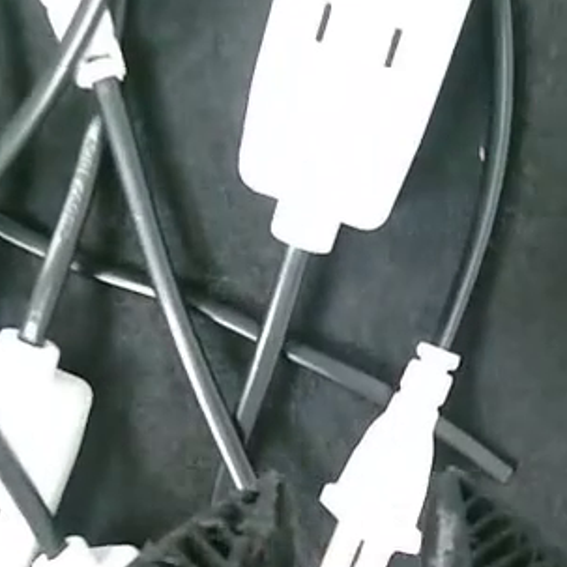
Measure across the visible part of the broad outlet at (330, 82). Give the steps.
Physical size ≈ 2.9 cm
Edge pixels: (257, 62), (430, 110)
Size in pixels = √((430 − 257)² + (110 − 62)²) = 180 px
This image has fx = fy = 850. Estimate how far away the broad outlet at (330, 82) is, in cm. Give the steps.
Depth = focal length × physical size / size in pixels = 850 × 2.9 / 180 = 13.7 cm
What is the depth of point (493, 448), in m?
0.177
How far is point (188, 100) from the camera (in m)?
0.160
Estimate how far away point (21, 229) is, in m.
0.170
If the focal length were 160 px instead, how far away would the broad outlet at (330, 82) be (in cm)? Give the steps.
Depth = focal length × physical size / size in pixels = 160 × 2.9 / 180 = 2.6 cm
